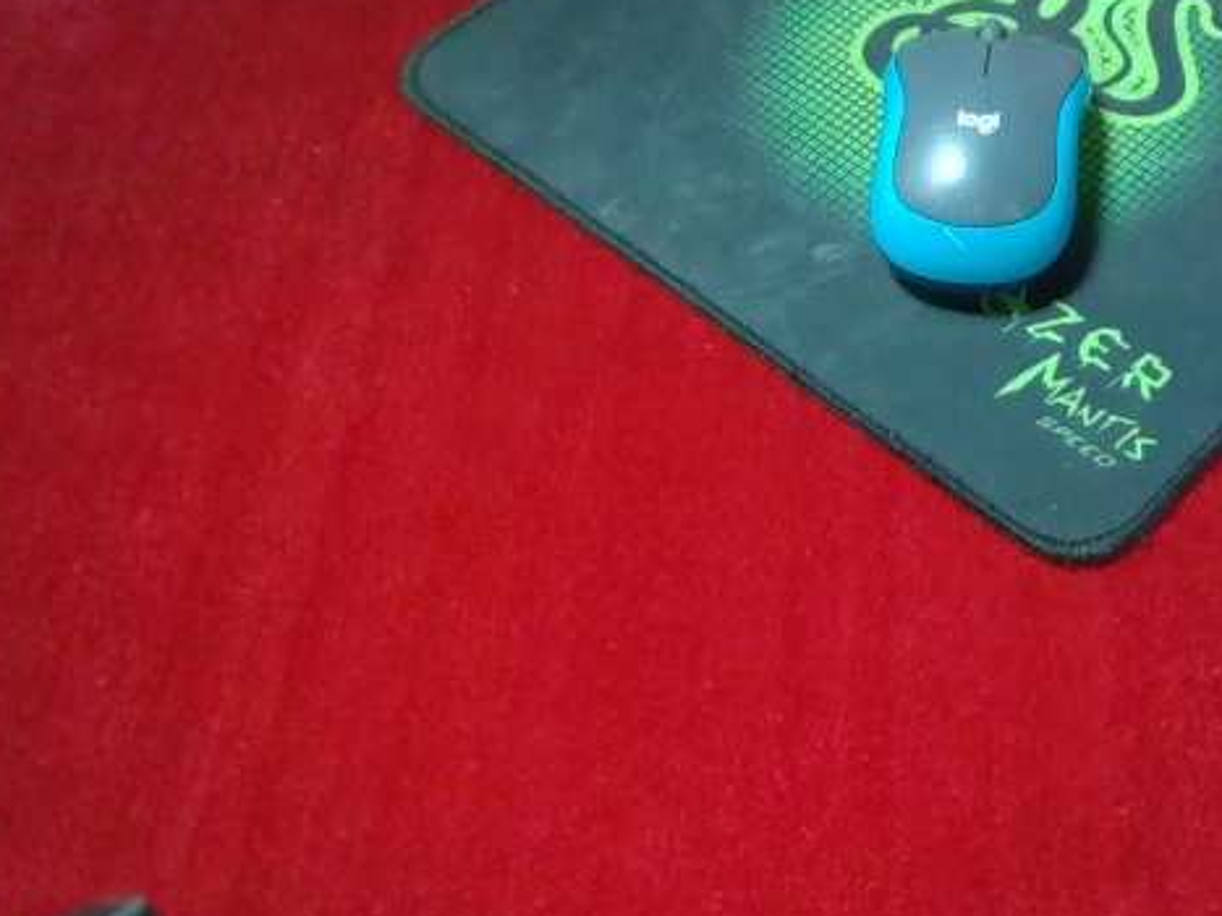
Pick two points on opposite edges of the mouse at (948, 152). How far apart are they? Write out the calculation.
Real size: about 5.3 cm
Edge pixels: (879, 144), (1077, 167)
Size in the image = sqrt((1077 - 879)^2 + (167 - 144)^2) = 199 px
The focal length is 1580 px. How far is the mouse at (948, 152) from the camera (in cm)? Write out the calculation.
Distance from the camera = focal length * real size / size in the image = 1580 * 5.3 / 199 = 42.1 cm
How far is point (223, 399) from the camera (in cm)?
43.2
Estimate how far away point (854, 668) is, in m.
0.385
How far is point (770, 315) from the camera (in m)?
0.439
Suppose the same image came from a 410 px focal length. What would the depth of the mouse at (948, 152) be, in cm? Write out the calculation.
Distance from the camera = focal length * real size / size in the image = 410 * 5.3 / 199 = 10.9 cm
